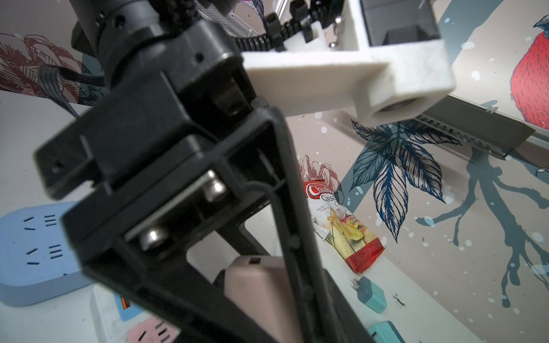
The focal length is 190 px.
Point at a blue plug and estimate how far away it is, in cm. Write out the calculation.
Position in the image: (370, 294)
Opposite edges: (362, 302), (375, 284)
Span in the image = √((375 - 362)² + (302 - 284)²) = 22 px
Real span ≈ 4.3 cm
Depth = focal length · real span / span in the image = 190 · 4.3 / 22 = 37.1 cm
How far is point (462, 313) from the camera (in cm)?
49.5
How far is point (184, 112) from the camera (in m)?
0.049
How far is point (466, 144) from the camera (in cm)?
49.4
